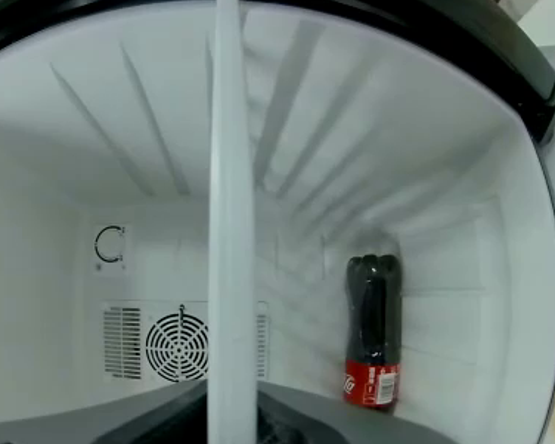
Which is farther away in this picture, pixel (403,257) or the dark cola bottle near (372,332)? Pixel (403,257).
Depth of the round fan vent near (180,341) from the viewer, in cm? 19.6 centimeters.
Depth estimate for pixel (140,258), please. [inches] 8.5 inches.
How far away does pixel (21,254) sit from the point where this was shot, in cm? 11.6 centimeters.
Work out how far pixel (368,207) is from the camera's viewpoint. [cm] 26.5 centimeters.
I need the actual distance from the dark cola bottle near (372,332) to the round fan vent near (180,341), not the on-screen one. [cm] 20.5 centimeters.
